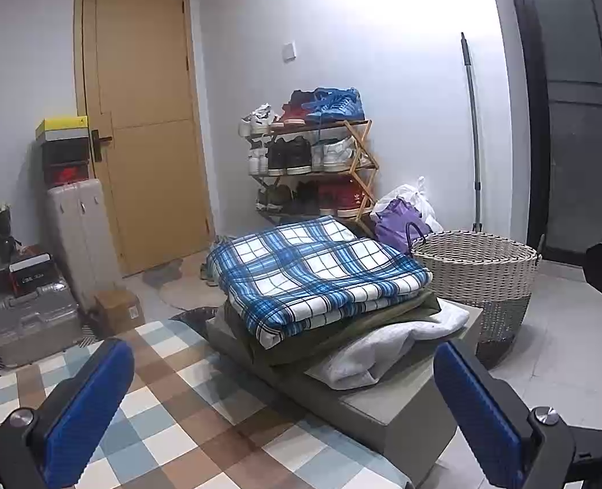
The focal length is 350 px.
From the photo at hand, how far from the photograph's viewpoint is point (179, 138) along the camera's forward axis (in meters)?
2.305

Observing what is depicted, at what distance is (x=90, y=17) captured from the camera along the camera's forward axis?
1.662 metres

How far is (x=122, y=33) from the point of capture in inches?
72.97

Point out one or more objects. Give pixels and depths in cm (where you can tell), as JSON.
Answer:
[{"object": "shoe rack", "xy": [311, 160]}, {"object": "door", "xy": [145, 120], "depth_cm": 210.1}, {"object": "mop handle", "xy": [474, 125]}, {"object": "grey ottoman", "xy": [389, 410], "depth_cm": 38.1}, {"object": "checked tablecloth", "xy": [191, 470], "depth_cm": 35.4}, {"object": "purple bag", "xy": [400, 229]}]

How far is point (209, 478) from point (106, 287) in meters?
1.607

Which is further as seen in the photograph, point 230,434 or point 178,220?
point 178,220

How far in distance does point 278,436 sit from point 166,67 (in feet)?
8.054

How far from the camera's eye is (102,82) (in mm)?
1838

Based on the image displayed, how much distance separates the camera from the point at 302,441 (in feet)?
1.313

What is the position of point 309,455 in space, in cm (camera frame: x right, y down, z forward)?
(1.1, 25.5, 37.8)

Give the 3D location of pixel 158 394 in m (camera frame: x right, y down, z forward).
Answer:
(-0.222, 0.237, 0.496)

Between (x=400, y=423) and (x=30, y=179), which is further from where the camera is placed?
(x=30, y=179)

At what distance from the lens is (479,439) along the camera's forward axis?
0.093m

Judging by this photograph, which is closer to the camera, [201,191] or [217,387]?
[217,387]

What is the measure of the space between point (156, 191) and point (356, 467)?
223.1 cm

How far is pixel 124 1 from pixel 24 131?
111.1cm

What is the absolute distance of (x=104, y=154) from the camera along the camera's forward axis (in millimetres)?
1935

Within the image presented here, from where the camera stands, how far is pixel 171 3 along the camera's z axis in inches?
80.31
